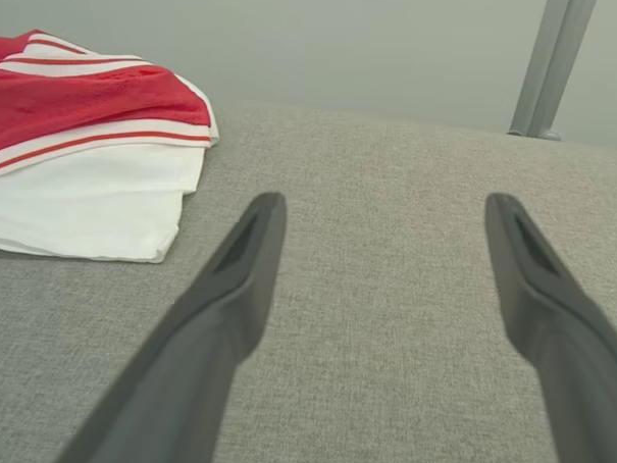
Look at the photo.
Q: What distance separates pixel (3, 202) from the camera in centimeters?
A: 29.2
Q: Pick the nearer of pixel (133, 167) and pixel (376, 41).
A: pixel (133, 167)
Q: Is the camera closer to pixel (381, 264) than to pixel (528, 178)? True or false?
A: true
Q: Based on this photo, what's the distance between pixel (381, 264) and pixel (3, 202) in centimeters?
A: 21.1
